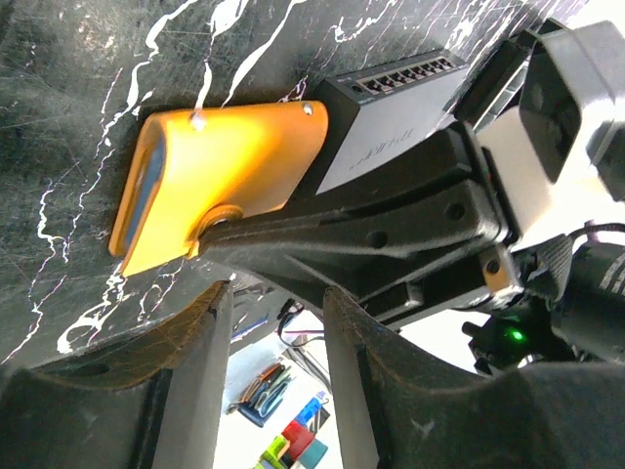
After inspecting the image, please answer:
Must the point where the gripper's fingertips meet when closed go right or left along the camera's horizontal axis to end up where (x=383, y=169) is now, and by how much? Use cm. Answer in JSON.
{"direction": "right", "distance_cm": 4.5}

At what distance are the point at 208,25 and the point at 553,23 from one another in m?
0.57

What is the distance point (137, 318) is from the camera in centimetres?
24.7

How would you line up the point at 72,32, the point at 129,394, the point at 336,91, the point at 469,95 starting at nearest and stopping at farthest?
1. the point at 129,394
2. the point at 72,32
3. the point at 336,91
4. the point at 469,95

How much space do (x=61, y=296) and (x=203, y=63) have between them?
0.11m

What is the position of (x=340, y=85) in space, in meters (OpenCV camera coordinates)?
(0.014, -0.077, 0.219)

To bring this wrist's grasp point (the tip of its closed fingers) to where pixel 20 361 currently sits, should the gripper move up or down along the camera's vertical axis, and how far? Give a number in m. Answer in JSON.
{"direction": "down", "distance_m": 0.039}

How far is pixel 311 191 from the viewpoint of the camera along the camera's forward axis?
25.2cm

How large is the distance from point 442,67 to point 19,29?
269 millimetres

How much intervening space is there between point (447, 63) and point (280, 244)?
20.9 centimetres

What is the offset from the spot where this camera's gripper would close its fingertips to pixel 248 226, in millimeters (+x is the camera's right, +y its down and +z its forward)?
(-16, -23, 41)

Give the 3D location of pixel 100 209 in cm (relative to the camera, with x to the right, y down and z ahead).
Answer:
(-8.0, -0.9, 15.3)

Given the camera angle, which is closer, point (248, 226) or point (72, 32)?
point (72, 32)

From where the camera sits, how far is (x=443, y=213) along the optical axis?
16.7 centimetres

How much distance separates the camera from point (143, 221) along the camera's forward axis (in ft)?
0.52

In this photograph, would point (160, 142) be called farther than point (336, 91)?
No

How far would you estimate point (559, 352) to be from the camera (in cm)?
24.7

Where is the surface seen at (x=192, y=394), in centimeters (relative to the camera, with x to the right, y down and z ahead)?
(-2.4, 3.2, 8.3)

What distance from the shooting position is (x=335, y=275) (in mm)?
206

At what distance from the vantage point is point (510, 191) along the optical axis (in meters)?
0.17

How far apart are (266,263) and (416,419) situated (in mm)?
155

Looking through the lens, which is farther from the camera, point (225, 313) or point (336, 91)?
point (336, 91)

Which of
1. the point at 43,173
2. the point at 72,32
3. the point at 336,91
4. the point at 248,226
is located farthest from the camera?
the point at 336,91

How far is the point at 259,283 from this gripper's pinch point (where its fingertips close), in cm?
25.9

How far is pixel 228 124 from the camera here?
16.0 cm

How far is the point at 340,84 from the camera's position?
0.723 feet

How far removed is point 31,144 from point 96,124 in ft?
0.06
